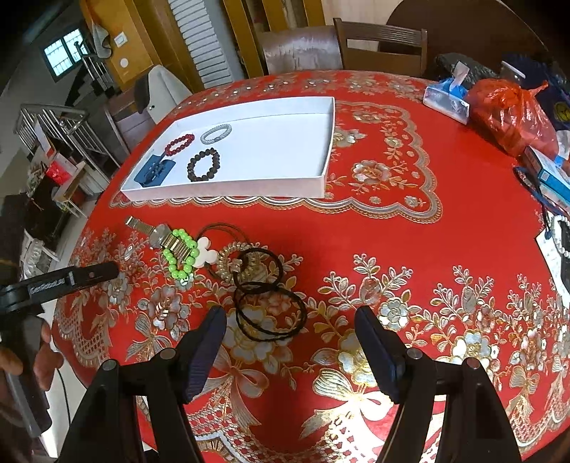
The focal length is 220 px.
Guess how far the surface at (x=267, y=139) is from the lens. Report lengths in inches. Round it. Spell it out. Twelve inches.
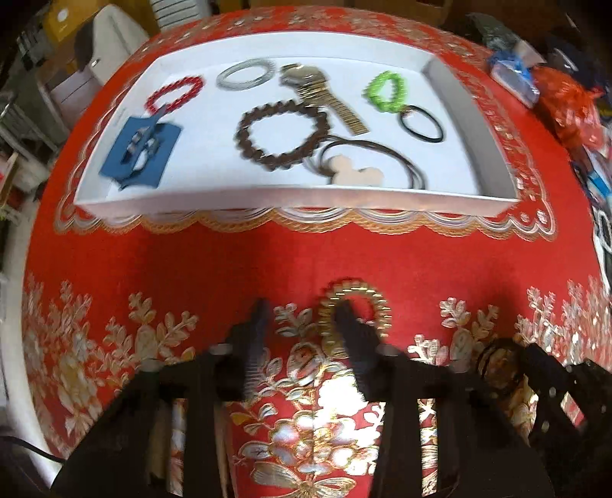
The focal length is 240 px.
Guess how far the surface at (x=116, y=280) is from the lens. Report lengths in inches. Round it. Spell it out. Five inches.
